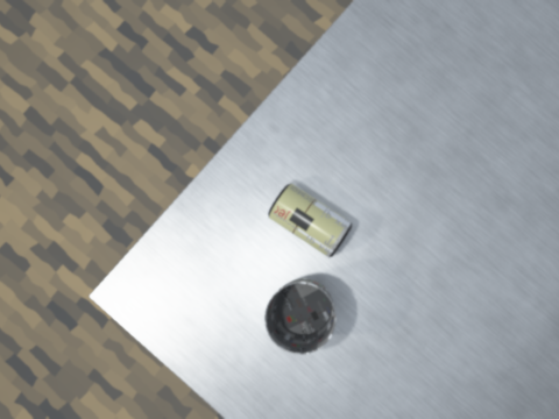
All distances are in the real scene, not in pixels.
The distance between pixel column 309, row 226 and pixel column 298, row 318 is 16.1cm.
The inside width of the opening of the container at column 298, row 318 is 9.5cm.
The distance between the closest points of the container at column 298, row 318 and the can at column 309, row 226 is 4.2cm.
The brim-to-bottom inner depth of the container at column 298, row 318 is 11.9cm.
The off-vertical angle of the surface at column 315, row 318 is 90 degrees.
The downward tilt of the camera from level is 84 degrees.
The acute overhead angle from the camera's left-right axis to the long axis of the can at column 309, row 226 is 34 degrees.
